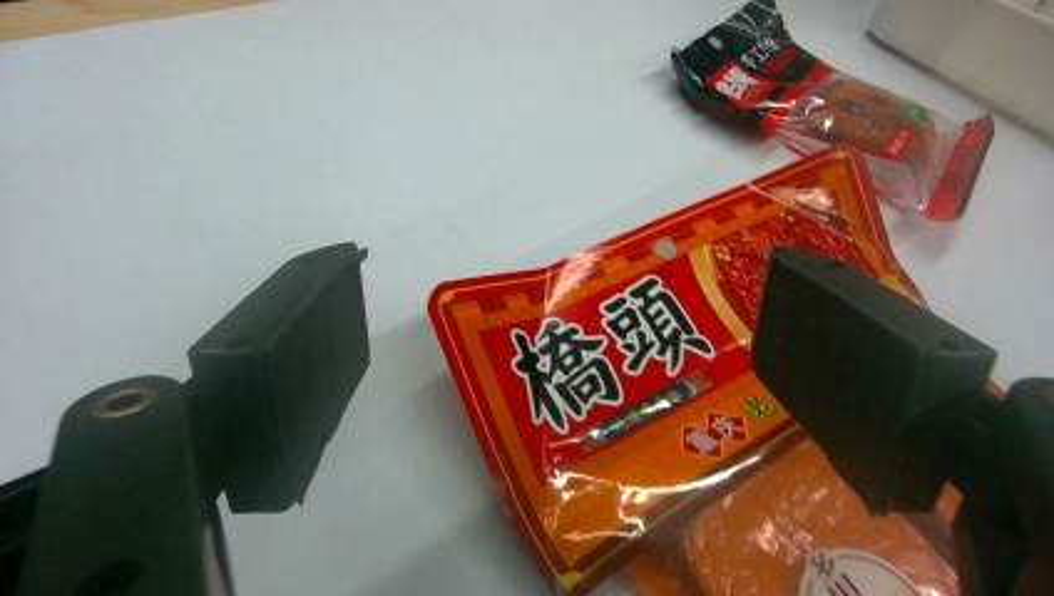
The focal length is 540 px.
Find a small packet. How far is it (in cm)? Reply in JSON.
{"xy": [751, 75], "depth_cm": 29.3}
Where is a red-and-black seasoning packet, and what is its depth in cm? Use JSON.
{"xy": [625, 410], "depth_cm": 16.0}
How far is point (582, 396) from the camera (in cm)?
16.0
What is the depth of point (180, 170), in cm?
20.3
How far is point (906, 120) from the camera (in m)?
0.266
